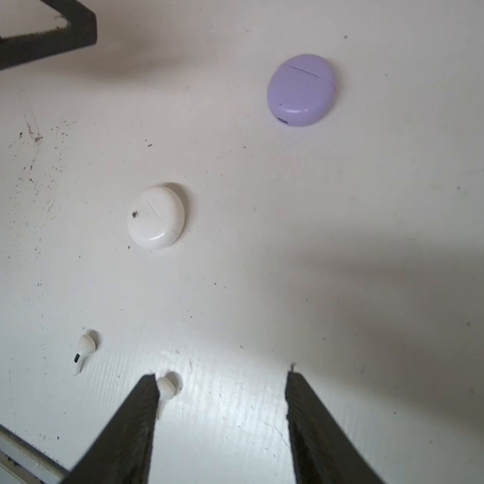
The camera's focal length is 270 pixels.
Would moving the gripper 40 cm in its pointing direction leave it still before the lavender charging case at x=303, y=83? Return a boolean.

False

Is the lavender charging case at x=303, y=83 left or right of the gripper, and by how much? Tell me briefly.

It comes to 6.5 cm to the right.

What vertical correction in the tool frame aligns the tool tip with the lavender charging case at x=303, y=83? Tell me briefly.

Nudge it 9.3 cm up.

